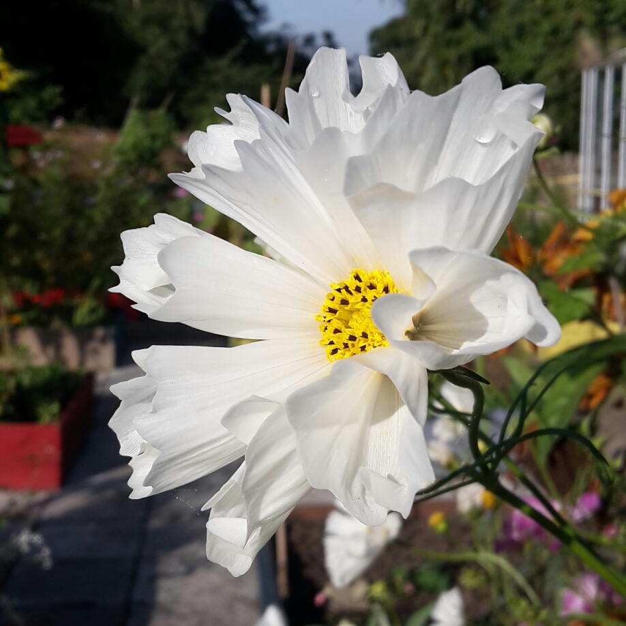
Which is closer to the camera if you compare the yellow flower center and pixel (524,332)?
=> pixel (524,332)
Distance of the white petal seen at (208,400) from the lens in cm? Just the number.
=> 14.0
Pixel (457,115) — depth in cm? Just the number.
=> 12.8
